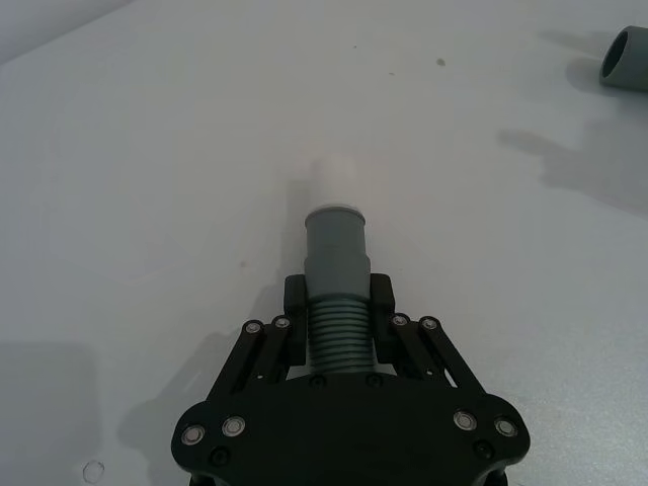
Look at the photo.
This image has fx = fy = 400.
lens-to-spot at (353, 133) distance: 198 mm.
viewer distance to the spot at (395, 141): 198 mm.
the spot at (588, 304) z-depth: 171 mm.
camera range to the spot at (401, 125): 204 mm.
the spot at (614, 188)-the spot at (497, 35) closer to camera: The spot at (614, 188).
